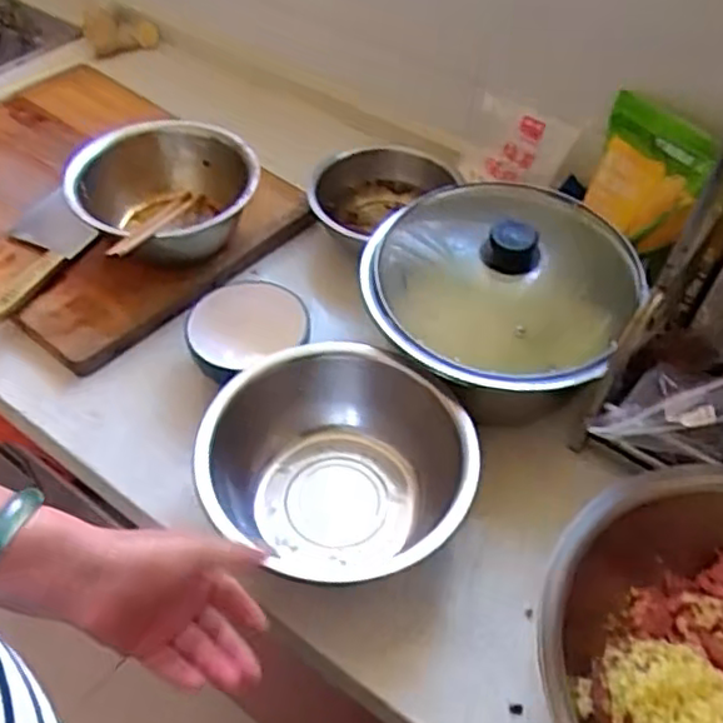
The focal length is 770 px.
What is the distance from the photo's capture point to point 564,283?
2.414 ft

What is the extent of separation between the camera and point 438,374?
2.111 ft

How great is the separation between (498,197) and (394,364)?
0.230 m

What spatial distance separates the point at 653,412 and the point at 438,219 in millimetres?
318

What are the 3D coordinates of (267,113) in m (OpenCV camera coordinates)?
(-0.130, -0.341, 1.056)

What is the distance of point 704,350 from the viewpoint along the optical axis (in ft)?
2.193

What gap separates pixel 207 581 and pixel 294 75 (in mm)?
699

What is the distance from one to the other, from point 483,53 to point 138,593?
96.5cm

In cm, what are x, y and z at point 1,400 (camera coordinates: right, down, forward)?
(-34.4, 3.8, 73.5)

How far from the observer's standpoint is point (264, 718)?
3.794 ft

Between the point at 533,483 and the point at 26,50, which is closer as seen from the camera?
the point at 533,483

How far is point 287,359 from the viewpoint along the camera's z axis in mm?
675

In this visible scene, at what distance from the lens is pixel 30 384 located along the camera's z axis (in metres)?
0.746

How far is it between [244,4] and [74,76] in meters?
0.249

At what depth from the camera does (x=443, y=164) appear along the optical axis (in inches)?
34.95

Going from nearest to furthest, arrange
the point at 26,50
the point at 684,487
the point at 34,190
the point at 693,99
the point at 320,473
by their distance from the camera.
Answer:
1. the point at 684,487
2. the point at 320,473
3. the point at 34,190
4. the point at 693,99
5. the point at 26,50

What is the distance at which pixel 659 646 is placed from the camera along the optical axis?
1.764 ft

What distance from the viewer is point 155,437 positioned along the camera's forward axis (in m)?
0.718

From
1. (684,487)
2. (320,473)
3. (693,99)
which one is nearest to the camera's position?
(684,487)

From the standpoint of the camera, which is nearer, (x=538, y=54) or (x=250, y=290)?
(x=250, y=290)

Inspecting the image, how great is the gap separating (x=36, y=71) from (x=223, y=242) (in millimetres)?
455

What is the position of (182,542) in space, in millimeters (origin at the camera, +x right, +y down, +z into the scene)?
(-107, 108, 458)

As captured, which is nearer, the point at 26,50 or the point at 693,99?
the point at 693,99
